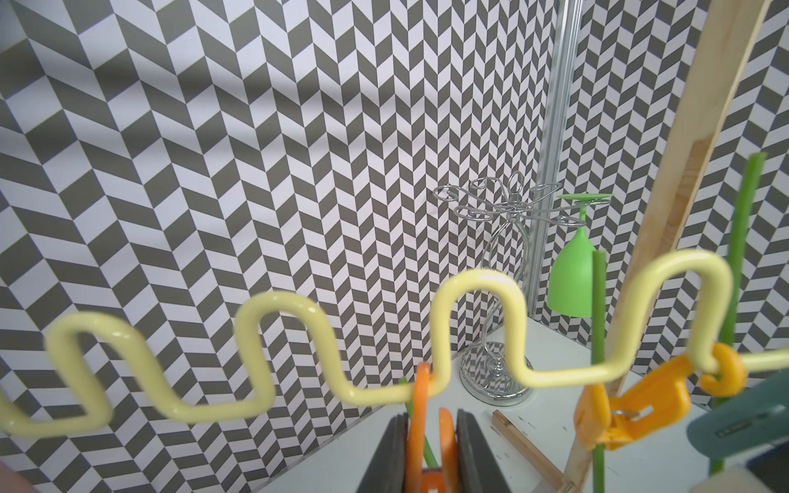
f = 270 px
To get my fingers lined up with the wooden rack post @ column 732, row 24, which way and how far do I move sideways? Right: 19.0 centimetres
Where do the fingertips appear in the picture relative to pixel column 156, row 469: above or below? Above
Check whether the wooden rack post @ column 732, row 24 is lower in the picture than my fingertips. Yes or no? No
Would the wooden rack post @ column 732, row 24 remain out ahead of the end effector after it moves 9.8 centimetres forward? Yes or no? Yes
